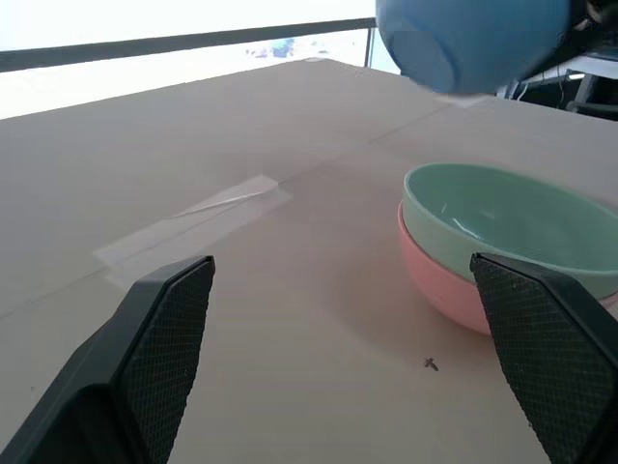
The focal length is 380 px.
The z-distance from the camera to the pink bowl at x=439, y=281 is 23.6 centimetres.
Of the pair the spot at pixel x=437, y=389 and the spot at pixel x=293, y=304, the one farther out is the spot at pixel x=293, y=304.
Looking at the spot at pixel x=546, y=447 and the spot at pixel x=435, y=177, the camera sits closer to the spot at pixel x=546, y=447.
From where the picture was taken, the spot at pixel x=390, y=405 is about 21.8 centimetres away.
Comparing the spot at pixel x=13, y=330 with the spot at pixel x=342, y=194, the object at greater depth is the spot at pixel x=342, y=194.
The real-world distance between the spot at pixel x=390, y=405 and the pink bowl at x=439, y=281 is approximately 7.9 centimetres.
